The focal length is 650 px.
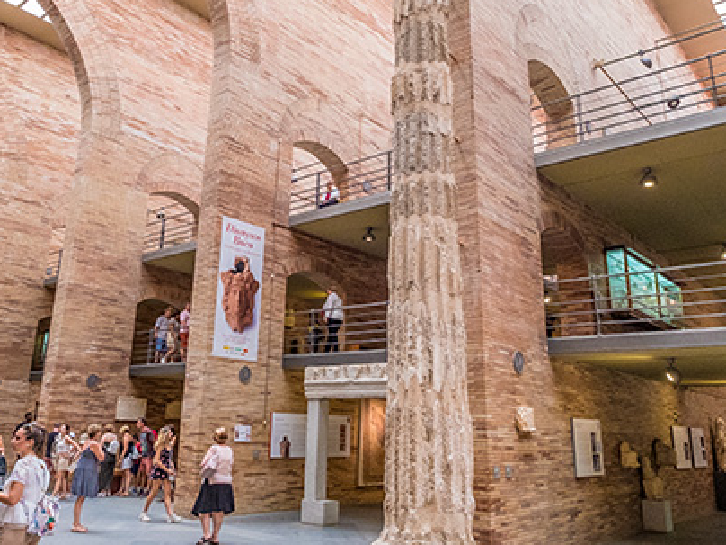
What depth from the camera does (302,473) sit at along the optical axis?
13.3 meters

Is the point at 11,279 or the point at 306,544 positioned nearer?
the point at 306,544

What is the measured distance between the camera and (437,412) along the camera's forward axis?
7.24m

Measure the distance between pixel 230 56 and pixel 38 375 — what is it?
35.8ft

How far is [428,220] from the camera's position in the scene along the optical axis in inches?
302

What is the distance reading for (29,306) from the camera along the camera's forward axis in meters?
16.6

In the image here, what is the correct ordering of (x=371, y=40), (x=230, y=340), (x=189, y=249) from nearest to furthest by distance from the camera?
(x=230, y=340)
(x=189, y=249)
(x=371, y=40)

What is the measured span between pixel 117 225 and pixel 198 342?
5.62 metres

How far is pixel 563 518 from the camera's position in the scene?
991cm

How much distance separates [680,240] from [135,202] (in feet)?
43.3

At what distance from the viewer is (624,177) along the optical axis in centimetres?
1150

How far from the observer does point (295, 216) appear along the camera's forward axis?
13.6m

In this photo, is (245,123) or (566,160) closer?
(566,160)

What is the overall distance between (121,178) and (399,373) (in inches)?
443

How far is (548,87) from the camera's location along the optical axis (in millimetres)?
13263

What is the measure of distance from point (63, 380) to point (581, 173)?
11433 millimetres

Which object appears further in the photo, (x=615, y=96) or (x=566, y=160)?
(x=615, y=96)

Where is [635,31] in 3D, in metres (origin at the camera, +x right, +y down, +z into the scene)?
(7.91, -7.10, 18.98)

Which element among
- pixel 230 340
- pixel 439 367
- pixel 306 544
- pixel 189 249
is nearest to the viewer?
pixel 439 367

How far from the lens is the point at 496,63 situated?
33.0ft

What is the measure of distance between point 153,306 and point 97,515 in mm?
9923

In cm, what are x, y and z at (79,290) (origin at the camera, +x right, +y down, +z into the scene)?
(-657, 39, 1456)

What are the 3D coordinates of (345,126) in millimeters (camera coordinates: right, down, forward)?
(-467, -3722, 16126)
